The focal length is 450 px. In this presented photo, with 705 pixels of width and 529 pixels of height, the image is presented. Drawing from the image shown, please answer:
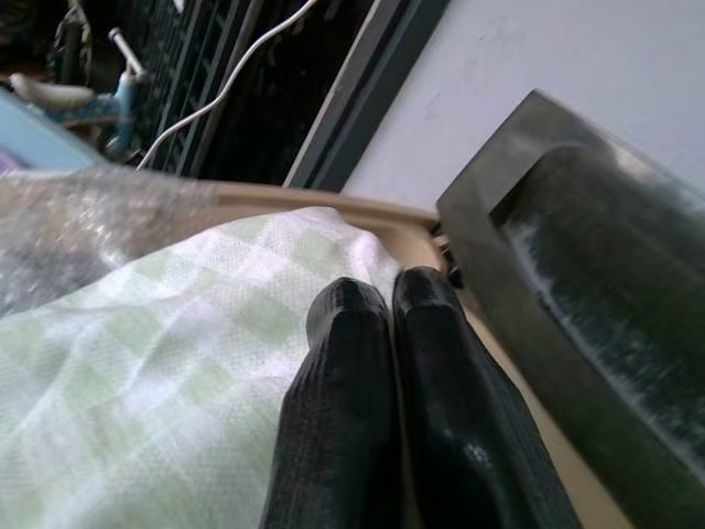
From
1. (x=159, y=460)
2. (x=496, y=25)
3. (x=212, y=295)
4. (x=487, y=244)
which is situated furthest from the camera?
(x=496, y=25)

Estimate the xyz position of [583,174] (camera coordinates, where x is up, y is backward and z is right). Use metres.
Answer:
(0.061, -0.315, 0.165)

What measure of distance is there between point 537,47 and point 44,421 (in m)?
0.615

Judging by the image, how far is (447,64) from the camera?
0.652 m

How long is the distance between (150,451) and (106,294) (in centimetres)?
6.5

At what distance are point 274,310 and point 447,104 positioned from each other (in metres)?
0.610

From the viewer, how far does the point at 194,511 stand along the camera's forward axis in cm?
6.8

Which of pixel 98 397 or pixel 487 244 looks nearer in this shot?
pixel 98 397

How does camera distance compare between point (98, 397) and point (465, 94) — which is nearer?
point (98, 397)

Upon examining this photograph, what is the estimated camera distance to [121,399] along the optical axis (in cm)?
9.1

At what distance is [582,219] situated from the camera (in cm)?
30.9

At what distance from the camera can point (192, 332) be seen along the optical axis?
0.103 metres

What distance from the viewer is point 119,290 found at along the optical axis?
0.412ft

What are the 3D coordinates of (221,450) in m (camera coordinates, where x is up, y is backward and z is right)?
(-0.032, -0.075, -0.022)

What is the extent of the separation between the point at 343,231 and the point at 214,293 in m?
0.039

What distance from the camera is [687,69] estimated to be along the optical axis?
1.380 feet

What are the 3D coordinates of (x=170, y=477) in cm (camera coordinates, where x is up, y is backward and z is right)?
(-3.5, -7.2, -3.0)

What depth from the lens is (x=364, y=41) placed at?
28.31 inches

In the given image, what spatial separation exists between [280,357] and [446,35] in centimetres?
68.2

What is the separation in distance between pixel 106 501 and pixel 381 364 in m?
0.050

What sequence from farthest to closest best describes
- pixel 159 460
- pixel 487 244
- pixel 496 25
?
pixel 496 25
pixel 487 244
pixel 159 460

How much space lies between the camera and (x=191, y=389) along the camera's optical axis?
8.9cm
